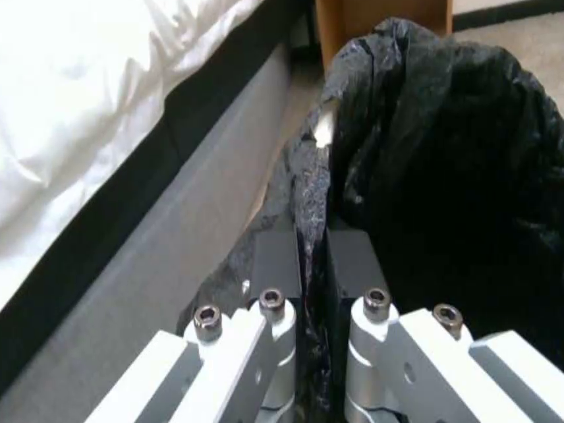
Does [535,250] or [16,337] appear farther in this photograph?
[16,337]

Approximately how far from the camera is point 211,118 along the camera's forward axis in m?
0.687

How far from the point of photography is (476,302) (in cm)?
23.2

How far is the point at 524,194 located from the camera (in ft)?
0.670

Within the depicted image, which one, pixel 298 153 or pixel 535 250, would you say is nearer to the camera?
pixel 298 153

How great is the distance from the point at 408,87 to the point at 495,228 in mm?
110

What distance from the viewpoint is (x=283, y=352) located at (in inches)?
3.53

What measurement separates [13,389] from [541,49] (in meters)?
1.353

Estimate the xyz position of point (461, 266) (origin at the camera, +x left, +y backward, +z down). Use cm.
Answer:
(-12.7, -22.9, 2.9)

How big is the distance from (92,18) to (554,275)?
0.491 metres

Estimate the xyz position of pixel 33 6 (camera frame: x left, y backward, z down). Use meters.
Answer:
(0.258, -0.333, -0.160)

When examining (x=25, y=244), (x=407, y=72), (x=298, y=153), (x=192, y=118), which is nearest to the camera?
(x=298, y=153)

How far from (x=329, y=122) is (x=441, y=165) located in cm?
10.1

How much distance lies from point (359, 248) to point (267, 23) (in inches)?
35.92

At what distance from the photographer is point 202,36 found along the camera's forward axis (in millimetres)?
588

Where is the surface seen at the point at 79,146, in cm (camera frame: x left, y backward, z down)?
(24.0, -37.9, -5.8)

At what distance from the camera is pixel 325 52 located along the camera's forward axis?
1126mm

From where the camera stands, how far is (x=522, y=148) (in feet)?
0.630

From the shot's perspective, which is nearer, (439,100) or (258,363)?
(258,363)

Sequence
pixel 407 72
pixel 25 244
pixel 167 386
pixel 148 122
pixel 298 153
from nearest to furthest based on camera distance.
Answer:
pixel 167 386
pixel 298 153
pixel 407 72
pixel 25 244
pixel 148 122

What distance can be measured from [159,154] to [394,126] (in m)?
0.463

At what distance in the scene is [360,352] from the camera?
8.8 cm

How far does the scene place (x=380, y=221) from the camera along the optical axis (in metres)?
0.190
